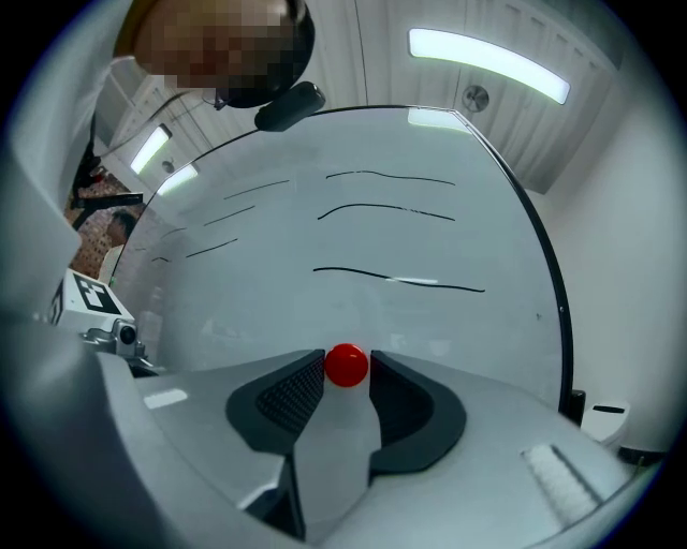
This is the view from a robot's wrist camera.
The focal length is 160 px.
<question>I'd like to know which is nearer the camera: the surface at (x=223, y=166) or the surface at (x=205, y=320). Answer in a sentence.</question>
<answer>Of the surface at (x=223, y=166) and the surface at (x=205, y=320), the lower depth value goes to the surface at (x=205, y=320).</answer>
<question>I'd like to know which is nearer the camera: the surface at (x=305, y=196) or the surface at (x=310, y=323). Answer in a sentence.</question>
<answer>Of the surface at (x=305, y=196) and the surface at (x=310, y=323), the lower depth value goes to the surface at (x=310, y=323).</answer>
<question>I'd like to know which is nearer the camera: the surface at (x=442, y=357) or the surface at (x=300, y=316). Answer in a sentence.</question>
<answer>Of the surface at (x=442, y=357) and the surface at (x=300, y=316), the lower depth value goes to the surface at (x=442, y=357).</answer>
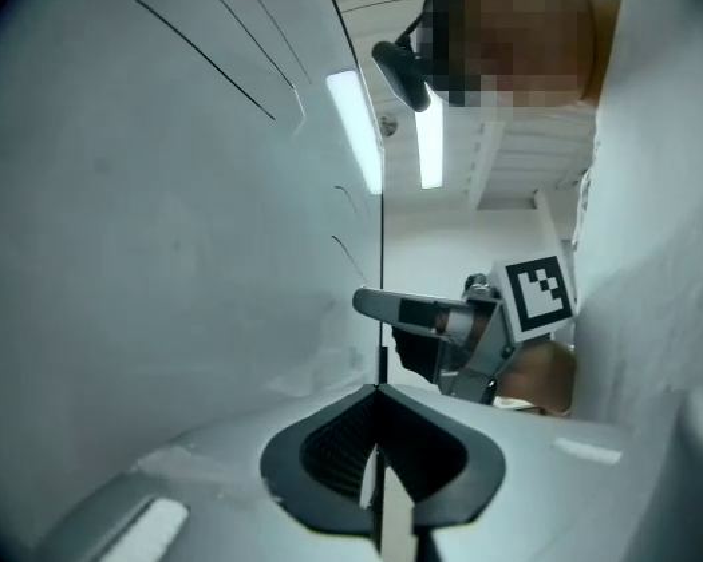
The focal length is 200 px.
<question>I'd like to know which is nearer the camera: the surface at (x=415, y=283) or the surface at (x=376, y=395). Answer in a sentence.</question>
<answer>Of the surface at (x=415, y=283) and the surface at (x=376, y=395), the lower depth value goes to the surface at (x=376, y=395).</answer>
